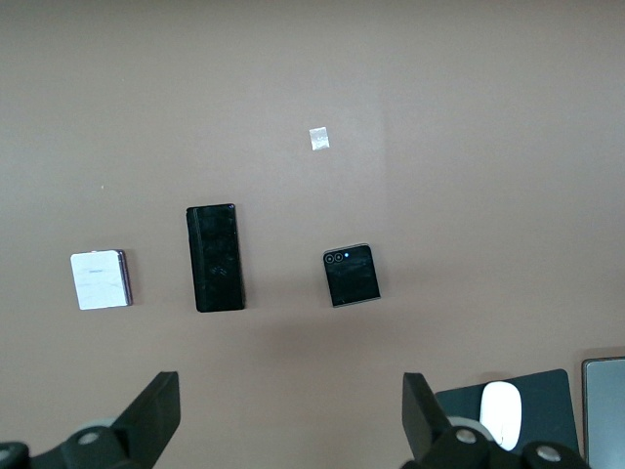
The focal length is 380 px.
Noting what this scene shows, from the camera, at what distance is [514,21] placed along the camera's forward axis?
515 millimetres

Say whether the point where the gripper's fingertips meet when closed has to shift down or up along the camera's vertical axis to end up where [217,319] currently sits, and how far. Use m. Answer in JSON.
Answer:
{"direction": "down", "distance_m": 0.060}

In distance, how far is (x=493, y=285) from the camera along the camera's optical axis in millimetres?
554

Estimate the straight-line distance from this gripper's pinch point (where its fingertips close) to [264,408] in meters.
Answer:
0.47

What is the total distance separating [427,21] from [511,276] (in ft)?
1.25

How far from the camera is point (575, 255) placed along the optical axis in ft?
1.79

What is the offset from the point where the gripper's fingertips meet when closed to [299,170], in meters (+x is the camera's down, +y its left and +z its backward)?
(-0.160, 0.013, -0.380)

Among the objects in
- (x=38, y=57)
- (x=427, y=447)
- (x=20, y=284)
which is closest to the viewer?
(x=427, y=447)

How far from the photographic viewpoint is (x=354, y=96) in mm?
531

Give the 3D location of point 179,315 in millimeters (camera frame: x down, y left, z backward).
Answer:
(116, 207, -572)

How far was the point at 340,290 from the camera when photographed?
21.91 inches

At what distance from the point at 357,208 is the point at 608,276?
1.249 ft

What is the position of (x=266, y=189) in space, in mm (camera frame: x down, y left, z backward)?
(-72, 72, -549)

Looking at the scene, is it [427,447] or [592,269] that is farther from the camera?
[592,269]

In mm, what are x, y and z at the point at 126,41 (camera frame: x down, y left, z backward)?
(-279, 267, -530)

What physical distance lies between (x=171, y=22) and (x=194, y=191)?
236 mm

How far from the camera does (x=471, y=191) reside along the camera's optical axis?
1.775 ft

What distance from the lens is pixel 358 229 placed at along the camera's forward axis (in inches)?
21.71

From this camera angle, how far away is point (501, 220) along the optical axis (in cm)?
54.4

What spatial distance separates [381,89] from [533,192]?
0.26 metres

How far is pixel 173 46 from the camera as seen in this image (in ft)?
1.74

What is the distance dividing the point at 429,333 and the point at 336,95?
1.222ft

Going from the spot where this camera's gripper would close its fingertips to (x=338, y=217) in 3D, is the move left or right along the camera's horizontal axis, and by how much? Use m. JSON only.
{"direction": "right", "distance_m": 0.043}

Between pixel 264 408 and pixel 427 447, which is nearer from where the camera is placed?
pixel 427 447

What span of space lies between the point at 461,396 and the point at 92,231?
60.8cm

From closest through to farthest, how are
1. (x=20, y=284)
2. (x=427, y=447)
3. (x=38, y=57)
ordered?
(x=427, y=447) < (x=38, y=57) < (x=20, y=284)
